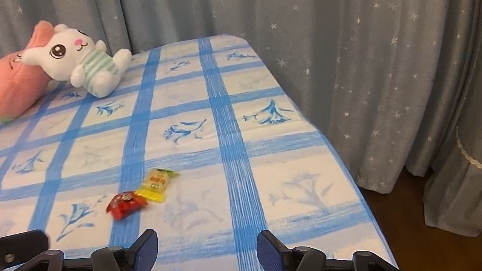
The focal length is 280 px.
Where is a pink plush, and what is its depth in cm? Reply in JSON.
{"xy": [15, 85], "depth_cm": 44.4}
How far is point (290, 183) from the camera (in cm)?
26.9
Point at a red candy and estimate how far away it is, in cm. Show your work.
Pixel: (124, 203)
Endpoints: (110, 212), (139, 195)
Size in pixels = √((139 − 110)² + (212 − 195)²) = 34 px
Physical size ≈ 3.4 cm
Distance from the camera = focal length × physical size ÷ size in pixels = 280 × 3.4 ÷ 34 = 28.0 cm
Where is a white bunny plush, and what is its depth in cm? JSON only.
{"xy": [70, 56], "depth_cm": 41.6}
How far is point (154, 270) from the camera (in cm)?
22.5
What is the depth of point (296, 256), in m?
0.093
